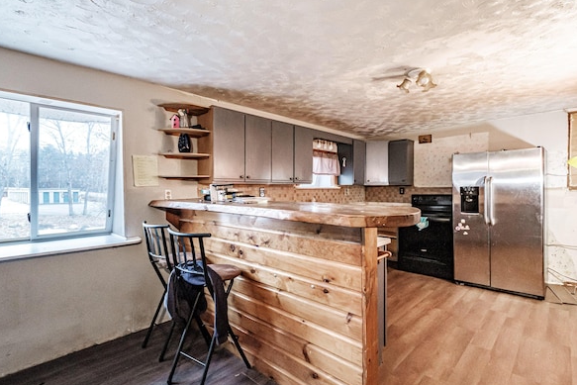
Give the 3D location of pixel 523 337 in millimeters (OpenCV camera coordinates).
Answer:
(2159, 1341, 2579)

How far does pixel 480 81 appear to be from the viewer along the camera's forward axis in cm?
276

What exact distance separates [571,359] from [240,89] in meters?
3.75

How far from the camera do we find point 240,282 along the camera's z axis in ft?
7.43

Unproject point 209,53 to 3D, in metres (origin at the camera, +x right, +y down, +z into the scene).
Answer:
(-0.61, -1.07, 2.20)

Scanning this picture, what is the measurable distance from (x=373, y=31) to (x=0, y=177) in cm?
308

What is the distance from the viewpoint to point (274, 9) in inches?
64.7

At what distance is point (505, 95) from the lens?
10.4 ft

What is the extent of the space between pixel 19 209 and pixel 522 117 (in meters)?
6.04

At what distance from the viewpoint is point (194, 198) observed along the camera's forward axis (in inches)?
128

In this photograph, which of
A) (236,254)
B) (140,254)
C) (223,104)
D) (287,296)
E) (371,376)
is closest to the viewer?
(371,376)

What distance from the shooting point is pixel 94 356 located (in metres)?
2.33

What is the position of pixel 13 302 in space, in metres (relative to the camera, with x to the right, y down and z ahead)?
(-2.11, 0.85, 2.15)

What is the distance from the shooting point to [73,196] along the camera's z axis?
2.68m

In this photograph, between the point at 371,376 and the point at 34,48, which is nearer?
the point at 371,376

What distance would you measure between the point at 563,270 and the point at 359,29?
174 inches

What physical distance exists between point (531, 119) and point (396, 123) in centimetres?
181

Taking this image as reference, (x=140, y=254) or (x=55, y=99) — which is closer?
(x=55, y=99)

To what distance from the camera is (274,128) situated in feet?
12.0

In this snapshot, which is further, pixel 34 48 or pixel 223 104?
pixel 223 104

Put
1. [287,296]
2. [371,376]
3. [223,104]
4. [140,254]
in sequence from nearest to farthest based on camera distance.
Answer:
[371,376] → [287,296] → [140,254] → [223,104]

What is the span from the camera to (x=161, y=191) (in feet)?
9.75

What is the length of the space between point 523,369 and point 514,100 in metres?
2.87
